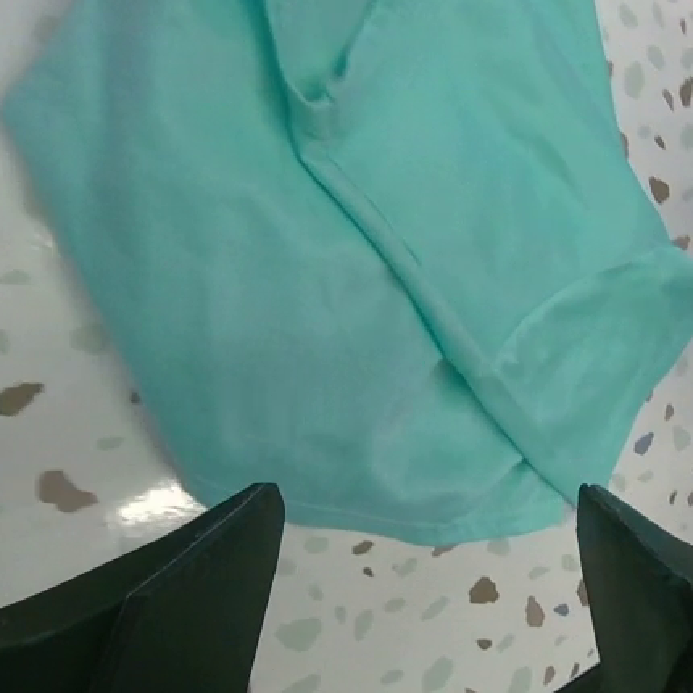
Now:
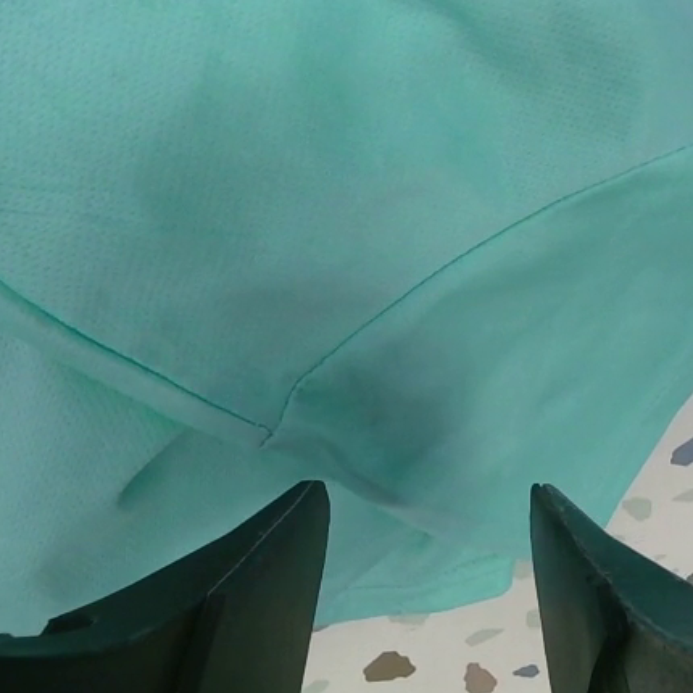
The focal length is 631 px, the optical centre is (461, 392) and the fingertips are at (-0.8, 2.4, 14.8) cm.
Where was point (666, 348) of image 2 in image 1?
[632, 368]
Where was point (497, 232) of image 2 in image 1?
[574, 279]
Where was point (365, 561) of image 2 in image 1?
[483, 488]
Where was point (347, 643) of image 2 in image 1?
[462, 564]
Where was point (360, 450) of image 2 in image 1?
[516, 391]
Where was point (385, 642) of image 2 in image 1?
[484, 567]
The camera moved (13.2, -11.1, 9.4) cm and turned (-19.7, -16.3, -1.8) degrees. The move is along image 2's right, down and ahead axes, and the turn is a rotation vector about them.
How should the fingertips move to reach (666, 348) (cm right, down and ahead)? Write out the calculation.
In image 1: (632, 368)
Lens distortion: small
With the camera's turn undone = (632, 368) rotated by (19.7, 16.3, 1.8) degrees = (878, 127)
Parallax in y = 127 - 348 = -221 px
Pixels from centre = 127 - 392 = -265 px
Depth = (focal length · move down - pixels from centre · move ahead) / parallax = (631 · (-11.1) - (-265) · 9.4) / (-221) = (-7004.1 - (-2491)) / (-221) = -4513.1 / (-221) = 20.4 cm
Right of the camera = (x - centre x) · depth / focal length = (666 - 461) · 20.4 / 631 = 6.6 cm
Down from the camera = (y - centre y) · depth / focal length = (348 - 392) · 20.4 / 631 = -1.4 cm
From the fingertips = (right, down, depth) - fingertips = (6.6, -1.4, 20.4) - (-0.8, 2.4, 14.8) = (7.4, -3.8, 5.6) cm
Would the fingertips close on that exact spot? no
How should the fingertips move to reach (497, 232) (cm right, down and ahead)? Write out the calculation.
In image 1: (574, 279)
Lens distortion: small
With the camera's turn undone = (574, 279) rotated by (19.7, 16.3, 1.8) degrees = (818, 8)
Parallax in x = 818 - 497 = 321 px
Pixels from centre = 818 - 461 = 357 px
Depth = (focal length · move right - pixels from centre · move ahead) / parallax = (631 · 13.2 - 357 · 9.4) / 321 = (8329.2 - 3355.8) / 321 = 4973.4 / 321 = 15.5 cm
Right of the camera = (x - centre x) · depth / focal length = (497 - 461) · 15.5 / 631 = 0.9 cm
Down from the camera = (y - centre y) · depth / focal length = (232 - 392) · 15.5 / 631 = -3.9 cm
From the fingertips = (right, down, depth) - fingertips = (0.9, -3.9, 15.5) - (-0.8, 2.4, 14.8) = (1.7, -6.3, 0.7) cm
Would the fingertips close on that exact spot? no
